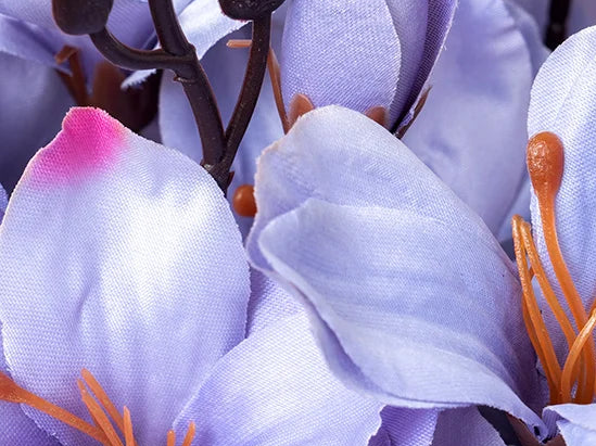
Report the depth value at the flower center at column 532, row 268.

8.8 in

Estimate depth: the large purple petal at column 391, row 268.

7.9 in

